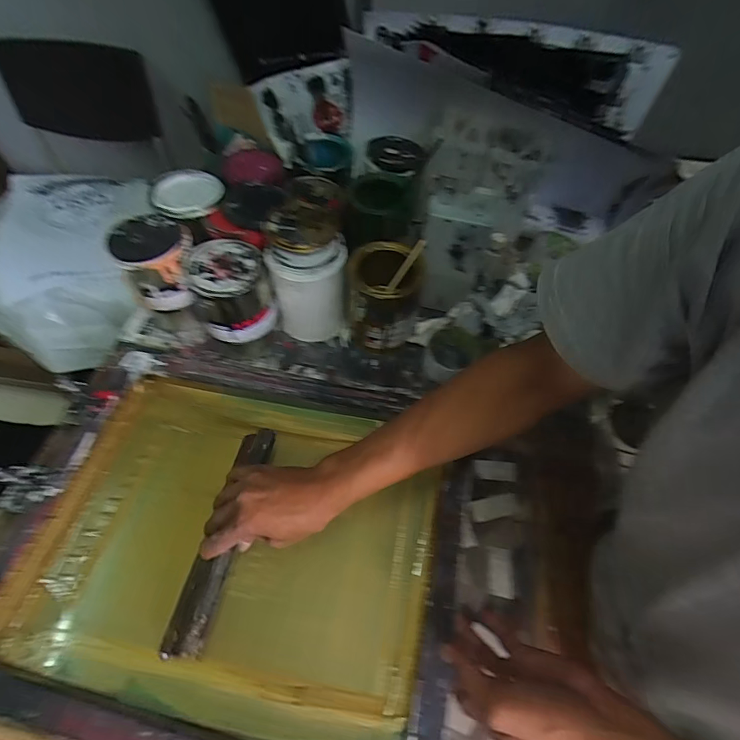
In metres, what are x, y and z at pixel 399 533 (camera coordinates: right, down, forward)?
(0.034, 0.191, 0.480)

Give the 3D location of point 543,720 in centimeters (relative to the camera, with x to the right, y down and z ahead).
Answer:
(12.7, 25.6, 30.1)

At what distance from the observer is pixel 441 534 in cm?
44.3

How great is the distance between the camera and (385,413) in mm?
538

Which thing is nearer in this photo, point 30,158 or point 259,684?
point 259,684

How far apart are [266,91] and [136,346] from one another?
1.642ft

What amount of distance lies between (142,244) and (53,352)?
1.780ft

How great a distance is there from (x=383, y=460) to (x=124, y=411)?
398 millimetres

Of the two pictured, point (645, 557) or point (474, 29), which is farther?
point (474, 29)

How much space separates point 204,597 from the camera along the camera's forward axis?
389 mm

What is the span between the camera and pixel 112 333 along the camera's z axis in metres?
0.920

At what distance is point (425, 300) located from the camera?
71.2cm

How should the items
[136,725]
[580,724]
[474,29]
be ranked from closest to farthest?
1. [580,724]
2. [136,725]
3. [474,29]

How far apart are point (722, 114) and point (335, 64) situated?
664mm

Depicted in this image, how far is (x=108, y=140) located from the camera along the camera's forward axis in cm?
102.7

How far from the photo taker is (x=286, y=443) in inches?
21.84

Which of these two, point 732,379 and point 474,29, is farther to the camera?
point 474,29

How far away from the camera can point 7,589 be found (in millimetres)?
455

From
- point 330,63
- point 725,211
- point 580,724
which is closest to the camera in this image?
point 725,211

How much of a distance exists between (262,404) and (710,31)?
0.806m

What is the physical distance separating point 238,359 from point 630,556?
555 millimetres

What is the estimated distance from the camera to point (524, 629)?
0.472 m

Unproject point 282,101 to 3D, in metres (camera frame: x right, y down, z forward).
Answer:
(-0.156, -0.481, 0.736)
